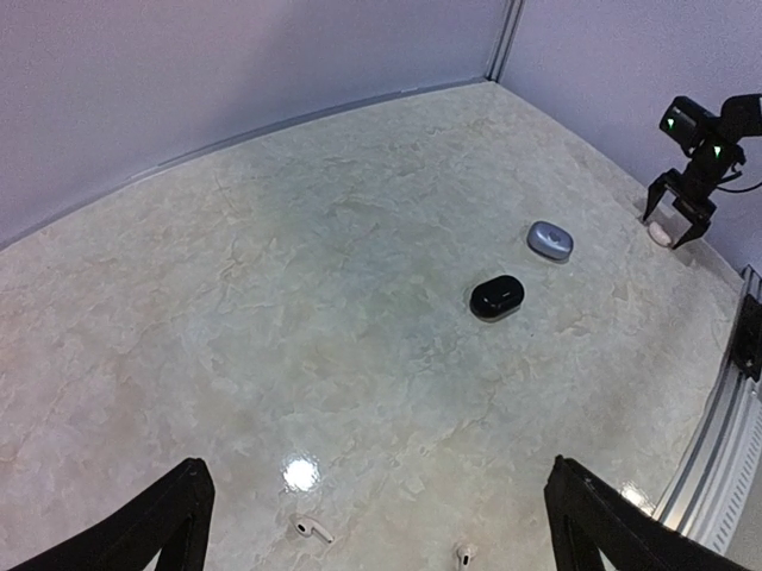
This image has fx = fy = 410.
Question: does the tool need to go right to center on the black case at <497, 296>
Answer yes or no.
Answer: Yes.

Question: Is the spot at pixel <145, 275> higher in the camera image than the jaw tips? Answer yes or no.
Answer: Yes.

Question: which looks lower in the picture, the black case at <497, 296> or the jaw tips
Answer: The jaw tips are lower in the picture.

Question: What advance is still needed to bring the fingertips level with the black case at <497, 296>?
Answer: Around 31.0 centimetres to go.

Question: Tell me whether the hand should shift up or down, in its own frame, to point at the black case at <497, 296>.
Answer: It's down in the gripper's frame.

